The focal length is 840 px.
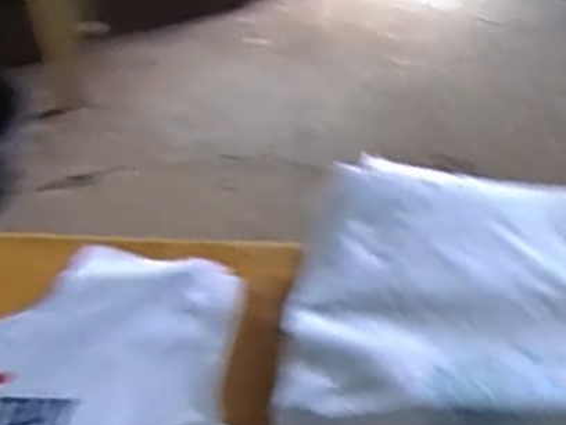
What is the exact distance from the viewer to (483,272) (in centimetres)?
86.9

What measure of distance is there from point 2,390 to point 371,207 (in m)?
0.406

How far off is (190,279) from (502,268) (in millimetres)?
357

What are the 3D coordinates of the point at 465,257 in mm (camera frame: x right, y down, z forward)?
(194, 48, 879)

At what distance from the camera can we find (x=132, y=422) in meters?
0.870

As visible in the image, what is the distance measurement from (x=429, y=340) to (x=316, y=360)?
0.349ft

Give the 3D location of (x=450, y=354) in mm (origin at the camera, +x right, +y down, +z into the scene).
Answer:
(157, 134, 776)

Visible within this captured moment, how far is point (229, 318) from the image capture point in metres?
0.967

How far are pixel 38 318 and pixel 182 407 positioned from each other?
18.9cm

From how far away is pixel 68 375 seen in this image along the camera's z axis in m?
0.916

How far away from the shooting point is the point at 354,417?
2.478 feet

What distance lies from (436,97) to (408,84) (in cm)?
9.7

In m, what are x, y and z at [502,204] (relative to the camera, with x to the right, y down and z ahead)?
(0.249, -0.009, 0.931)

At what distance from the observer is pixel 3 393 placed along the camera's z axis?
909mm

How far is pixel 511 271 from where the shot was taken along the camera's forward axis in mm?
865

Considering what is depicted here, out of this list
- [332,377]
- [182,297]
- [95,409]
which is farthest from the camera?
[182,297]

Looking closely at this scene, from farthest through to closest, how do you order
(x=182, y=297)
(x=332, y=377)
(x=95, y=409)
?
(x=182, y=297) → (x=95, y=409) → (x=332, y=377)

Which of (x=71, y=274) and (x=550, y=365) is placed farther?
(x=71, y=274)

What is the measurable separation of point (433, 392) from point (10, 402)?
0.420 meters

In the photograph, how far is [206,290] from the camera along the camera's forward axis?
99.4cm

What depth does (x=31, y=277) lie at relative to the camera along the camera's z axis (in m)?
1.025

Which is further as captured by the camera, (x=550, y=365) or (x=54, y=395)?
(x=54, y=395)

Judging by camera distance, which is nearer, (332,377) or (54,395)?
(332,377)
